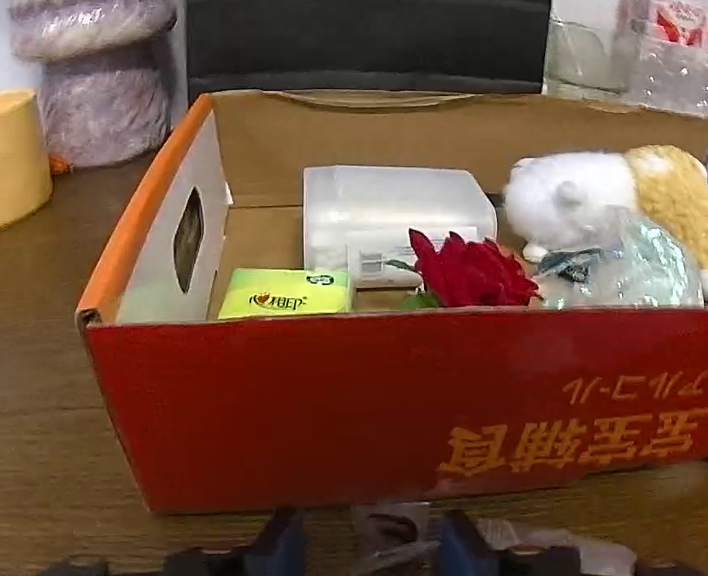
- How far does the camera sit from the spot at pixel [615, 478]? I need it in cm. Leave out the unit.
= 18.4
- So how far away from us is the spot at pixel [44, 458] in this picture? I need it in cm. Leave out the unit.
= 19.2
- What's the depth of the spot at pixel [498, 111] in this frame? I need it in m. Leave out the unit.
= 0.342
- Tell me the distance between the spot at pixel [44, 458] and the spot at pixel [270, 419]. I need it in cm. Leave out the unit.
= 10.4
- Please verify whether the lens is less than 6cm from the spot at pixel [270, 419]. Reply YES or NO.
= NO
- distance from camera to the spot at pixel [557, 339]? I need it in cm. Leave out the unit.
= 14.1
